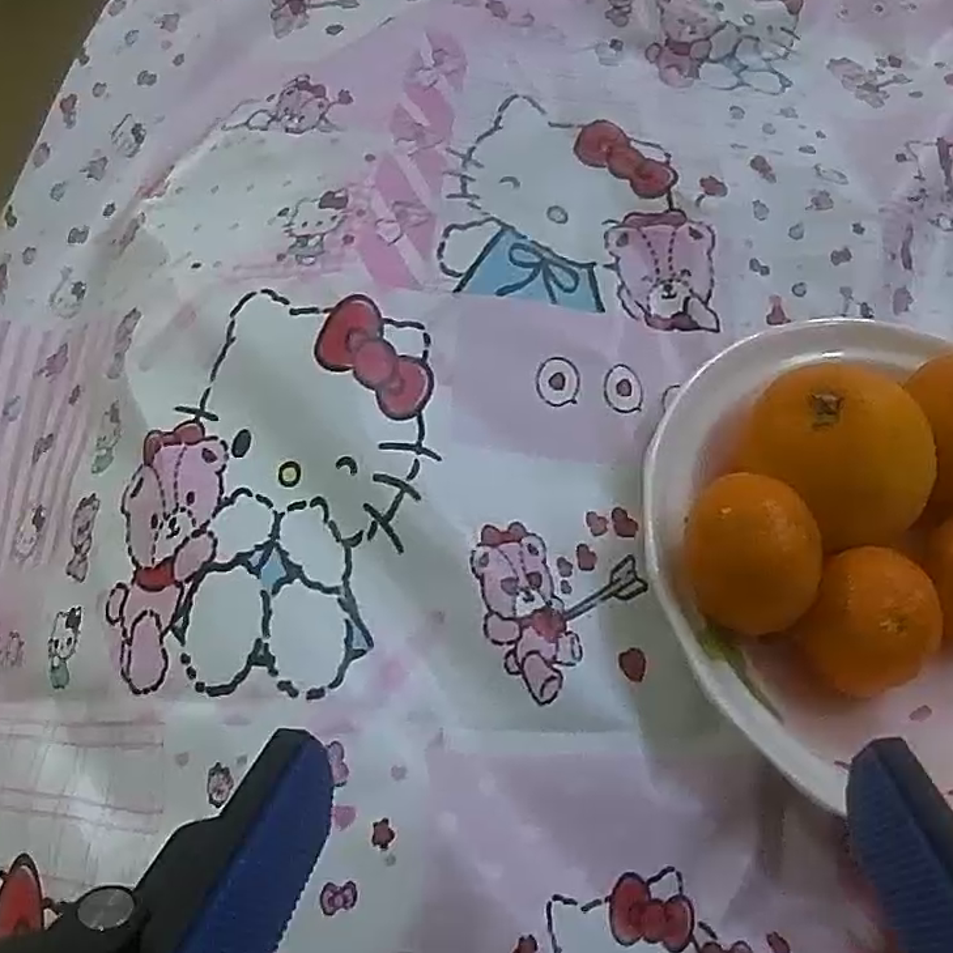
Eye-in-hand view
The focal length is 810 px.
Question: How broad is the small orange at column 752, row 541?
Answer: 3.7cm

Question: What's the distance from my viewpoint to the cloth at column 258, row 471?
Answer: 22.4cm

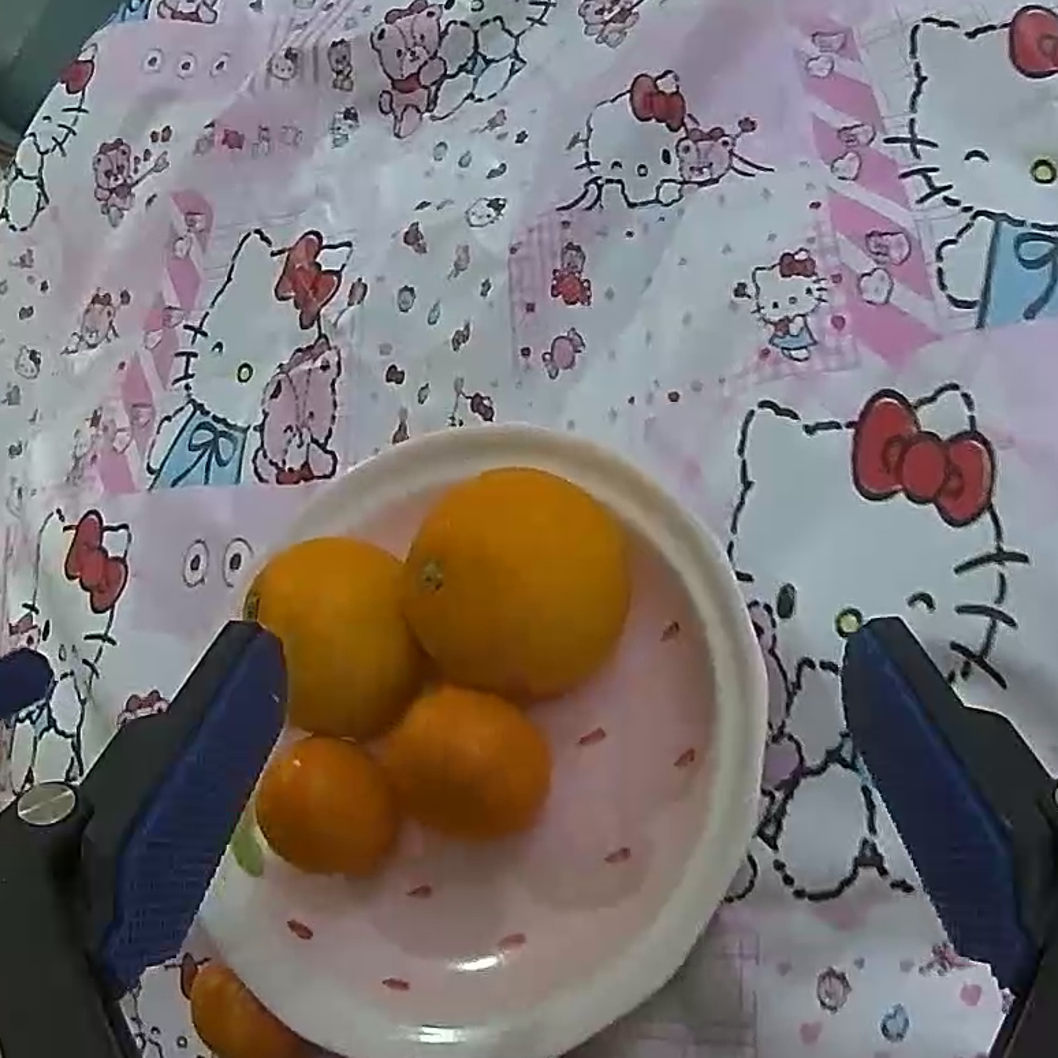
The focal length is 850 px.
Question: How broad is the bigger mandarin at column 517, row 563?
Answer: 6.0cm

Question: What's the distance from my viewpoint to the bigger mandarin at column 517, row 563?
Answer: 21.0cm

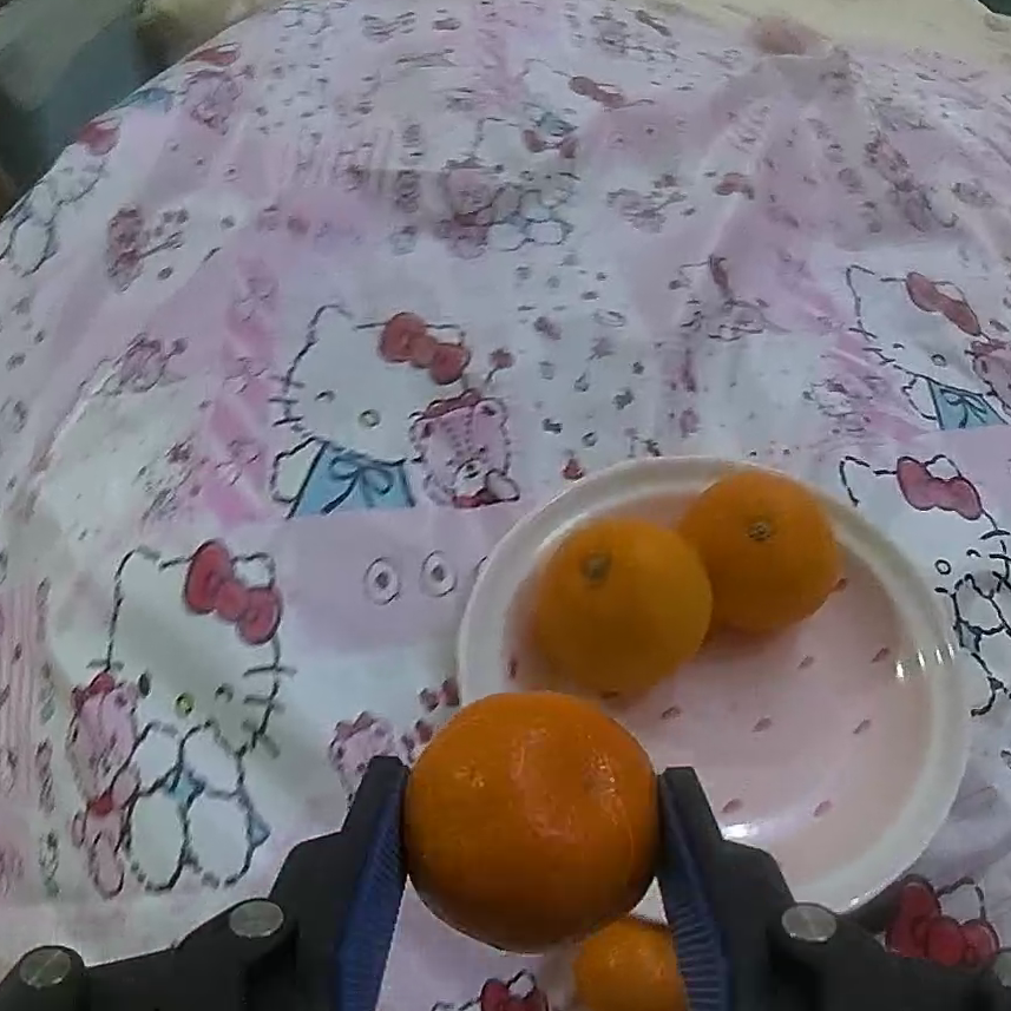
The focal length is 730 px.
Question: How broad is the mandarin at column 527, row 820?
Answer: 3.8cm

Question: What's the distance from my viewpoint to the mandarin at column 527, row 820?
Answer: 9.7cm

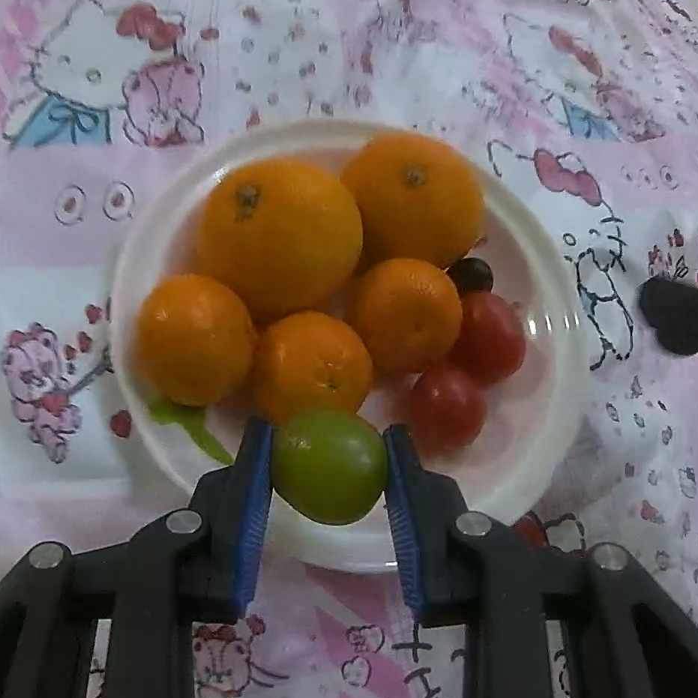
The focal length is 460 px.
Question: How broad is the red tomato at column 445, row 405?
Answer: 3.1cm

Question: What's the distance from my viewpoint to the white plate?
Answer: 16.3cm

